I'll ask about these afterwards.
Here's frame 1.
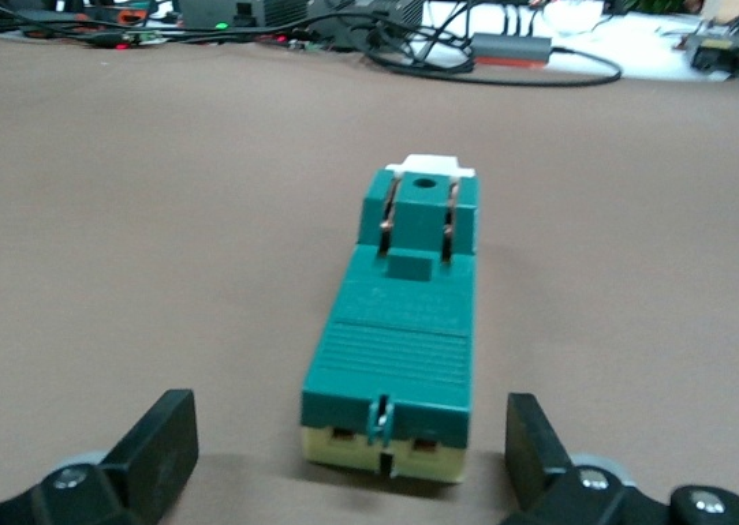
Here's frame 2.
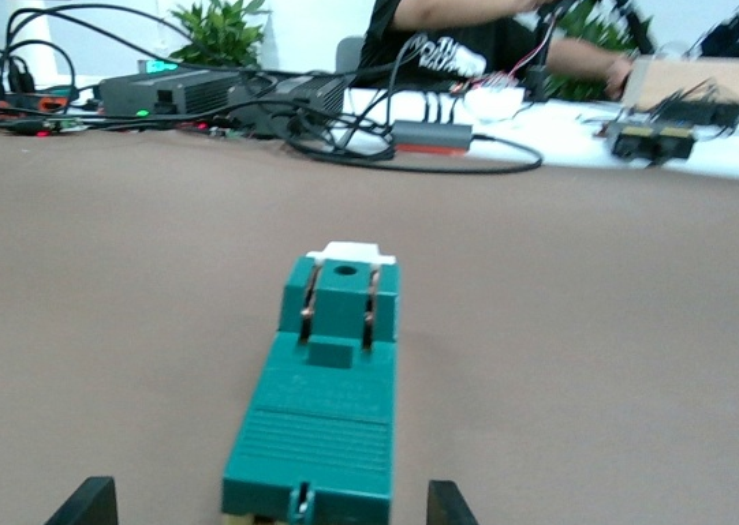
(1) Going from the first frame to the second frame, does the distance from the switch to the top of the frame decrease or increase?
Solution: increase
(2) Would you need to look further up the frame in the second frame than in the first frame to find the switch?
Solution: no
